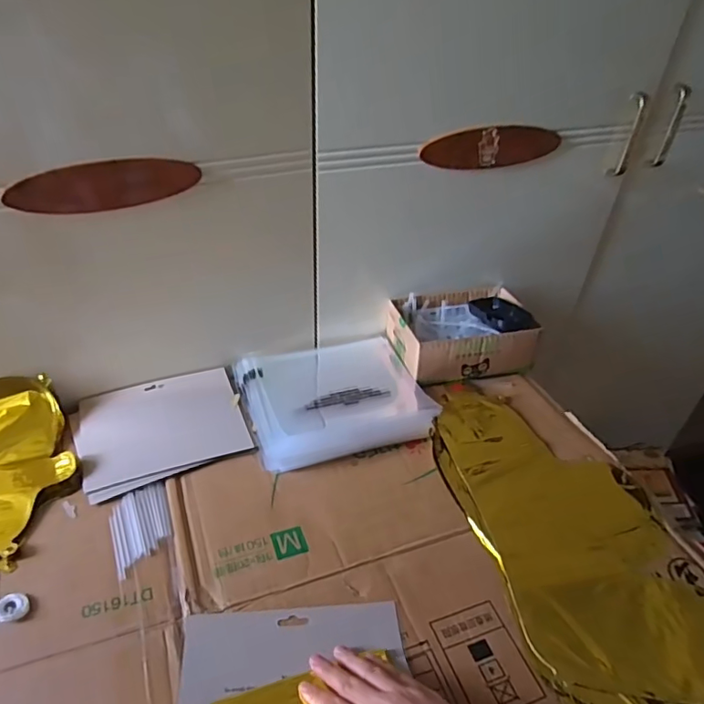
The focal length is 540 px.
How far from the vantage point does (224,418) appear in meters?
0.68

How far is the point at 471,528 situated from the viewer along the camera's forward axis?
564 mm

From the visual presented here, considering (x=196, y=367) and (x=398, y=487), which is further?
(x=196, y=367)

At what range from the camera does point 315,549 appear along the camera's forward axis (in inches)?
21.28

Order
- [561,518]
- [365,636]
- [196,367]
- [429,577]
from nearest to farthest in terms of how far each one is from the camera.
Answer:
[365,636] < [429,577] < [561,518] < [196,367]

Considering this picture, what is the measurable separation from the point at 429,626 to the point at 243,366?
42.3 cm

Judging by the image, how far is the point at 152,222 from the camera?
0.67m

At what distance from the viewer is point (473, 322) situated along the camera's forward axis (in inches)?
31.63

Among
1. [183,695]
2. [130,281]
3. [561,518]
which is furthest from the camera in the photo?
[130,281]

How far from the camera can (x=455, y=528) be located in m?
0.57

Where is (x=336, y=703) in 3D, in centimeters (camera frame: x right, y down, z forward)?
(-1.3, 27.8, 40.0)

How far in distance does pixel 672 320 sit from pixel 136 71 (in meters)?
1.16

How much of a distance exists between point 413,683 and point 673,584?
0.30 metres

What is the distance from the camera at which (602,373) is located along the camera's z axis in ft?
4.31

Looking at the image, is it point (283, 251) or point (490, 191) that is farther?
point (490, 191)

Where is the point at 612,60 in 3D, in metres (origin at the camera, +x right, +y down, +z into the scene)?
(0.345, -0.384, 0.766)

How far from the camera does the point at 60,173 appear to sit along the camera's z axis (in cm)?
55.2

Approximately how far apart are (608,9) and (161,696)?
94.1 cm

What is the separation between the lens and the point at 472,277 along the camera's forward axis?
34.62 inches

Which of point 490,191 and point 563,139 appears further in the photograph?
point 490,191

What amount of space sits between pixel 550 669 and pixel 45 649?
1.477ft

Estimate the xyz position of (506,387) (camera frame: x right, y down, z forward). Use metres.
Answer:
(0.218, 0.051, 0.767)

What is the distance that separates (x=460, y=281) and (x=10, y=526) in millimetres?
701
